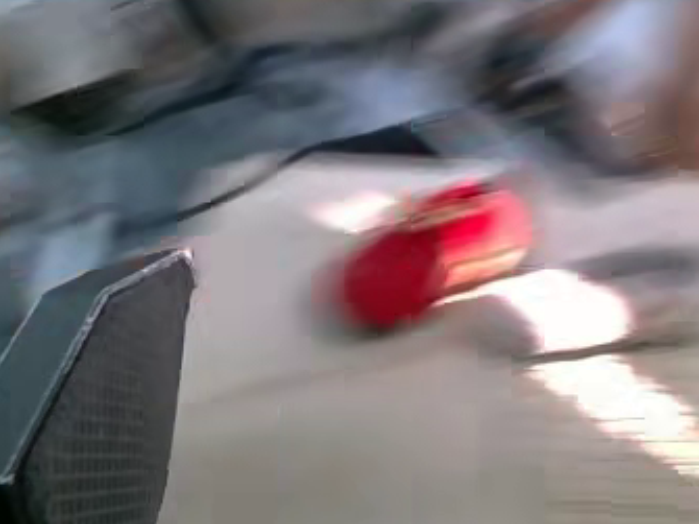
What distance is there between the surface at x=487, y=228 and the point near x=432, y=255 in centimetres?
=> I get 4.7 centimetres.
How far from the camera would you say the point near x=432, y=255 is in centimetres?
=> The camera is 53.3 centimetres from the point near x=432, y=255.
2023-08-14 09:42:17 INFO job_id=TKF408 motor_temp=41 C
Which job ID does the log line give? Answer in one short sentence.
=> The job ID is TKF408.
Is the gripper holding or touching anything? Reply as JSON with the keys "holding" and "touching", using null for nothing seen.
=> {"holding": null, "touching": null}
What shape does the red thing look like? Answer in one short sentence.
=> It looks roughly like a cylinder lying on its side, though it is blurred.
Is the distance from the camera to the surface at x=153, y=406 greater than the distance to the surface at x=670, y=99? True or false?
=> false
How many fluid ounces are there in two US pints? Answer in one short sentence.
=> There are 32 US fluid ounces in two US pints.
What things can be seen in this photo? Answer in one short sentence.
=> There is a blurry red object on a pale surface, a dark gripper finger, a dark cable-like line, bright patches of light and a blurred background.
